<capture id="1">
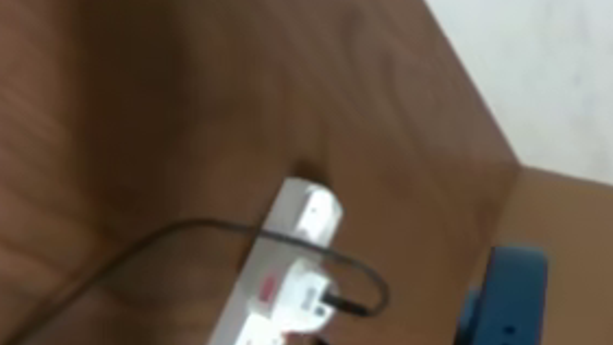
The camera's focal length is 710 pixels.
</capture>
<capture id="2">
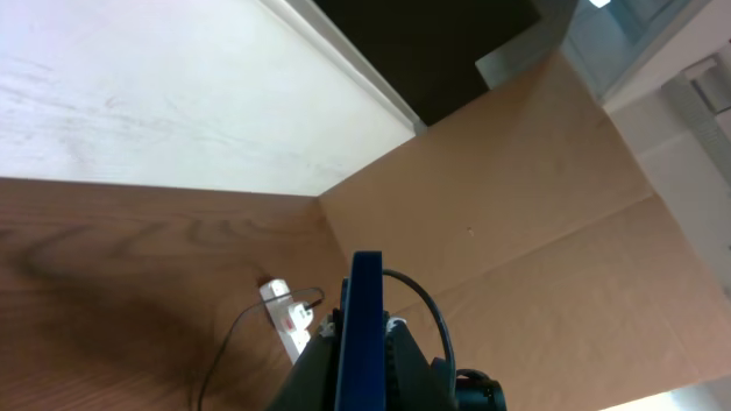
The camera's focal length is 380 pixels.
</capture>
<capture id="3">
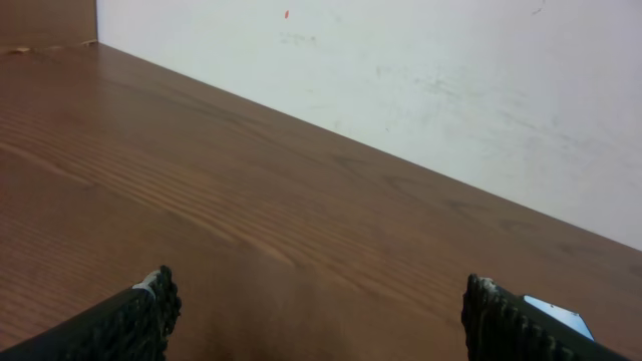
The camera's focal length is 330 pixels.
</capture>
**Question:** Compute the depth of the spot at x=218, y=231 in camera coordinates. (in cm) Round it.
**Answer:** 33

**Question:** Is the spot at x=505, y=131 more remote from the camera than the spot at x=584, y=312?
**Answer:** Yes.

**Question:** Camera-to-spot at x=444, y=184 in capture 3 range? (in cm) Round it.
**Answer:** 59

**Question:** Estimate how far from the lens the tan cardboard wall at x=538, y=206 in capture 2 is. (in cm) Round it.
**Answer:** 91

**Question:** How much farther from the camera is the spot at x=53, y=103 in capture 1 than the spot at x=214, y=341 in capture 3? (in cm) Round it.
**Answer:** 15

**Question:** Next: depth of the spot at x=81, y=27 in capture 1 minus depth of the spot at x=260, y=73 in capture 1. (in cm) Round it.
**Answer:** -11

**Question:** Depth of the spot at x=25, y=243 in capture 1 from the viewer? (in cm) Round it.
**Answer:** 40

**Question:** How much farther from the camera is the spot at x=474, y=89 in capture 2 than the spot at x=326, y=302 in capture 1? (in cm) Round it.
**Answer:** 49

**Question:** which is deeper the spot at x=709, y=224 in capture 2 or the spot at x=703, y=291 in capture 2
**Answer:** spot at x=709, y=224 in capture 2

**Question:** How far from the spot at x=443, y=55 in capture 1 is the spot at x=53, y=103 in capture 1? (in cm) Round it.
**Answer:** 42

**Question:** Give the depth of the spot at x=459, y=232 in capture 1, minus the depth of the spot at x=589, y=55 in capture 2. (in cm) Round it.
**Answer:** -216

